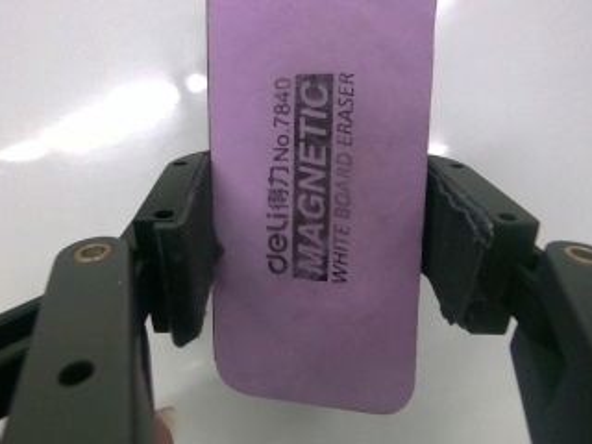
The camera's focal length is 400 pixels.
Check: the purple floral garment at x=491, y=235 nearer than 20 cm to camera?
not in the image
What depth would a depth sensor at the camera report for the purple eraser at x=322, y=185?
10.2 cm
How far away from the viewer does the surface at x=396, y=376 sit?
10.8 cm
